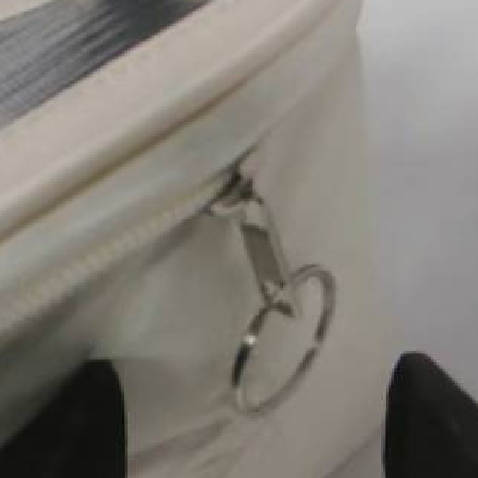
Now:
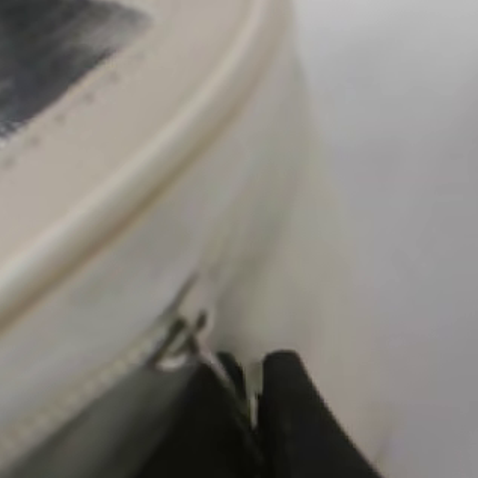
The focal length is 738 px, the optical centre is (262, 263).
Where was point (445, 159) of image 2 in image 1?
[455, 169]
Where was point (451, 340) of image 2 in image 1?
[449, 316]
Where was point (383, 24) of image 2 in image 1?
[410, 56]
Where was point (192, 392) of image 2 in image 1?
on the gripper
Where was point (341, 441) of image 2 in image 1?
on the gripper
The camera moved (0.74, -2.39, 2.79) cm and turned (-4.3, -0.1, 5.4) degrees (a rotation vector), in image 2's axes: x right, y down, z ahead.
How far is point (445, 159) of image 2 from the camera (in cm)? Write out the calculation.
In image 1: (455, 169)
Lens distortion: small
With the camera's turn undone = (455, 169) rotated by (4.3, 0.1, -5.4) degrees = (447, 94)
Shift in y = 94 - 159 = -65 px
Pixels from centre = 94 - 263 = -169 px
Depth = (focal length · move down - pixels from centre · move ahead) / shift = (738 · (-2.39) - (-169) · 2.79) / (-65) = (-1763.82 - (-471.51)) / (-65) = -1292.31 / (-65) = 19.9 cm
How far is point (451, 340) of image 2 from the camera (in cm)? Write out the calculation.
In image 1: (449, 316)
Lens distortion: small
With the camera's turn undone = (449, 316) rotated by (4.3, 0.1, -5.4) degrees = (452, 243)
Shift in y = 243 - 340 = -97 px
Pixels from centre = 243 - 263 = -20 px
Depth = (focal length · move down - pixels from centre · move ahead) / shift = (738 · (-2.39) - (-20) · 2.79) / (-97) = (-1763.82 - (-55.8)) / (-97) = -1708.02 / (-97) = 17.6 cm
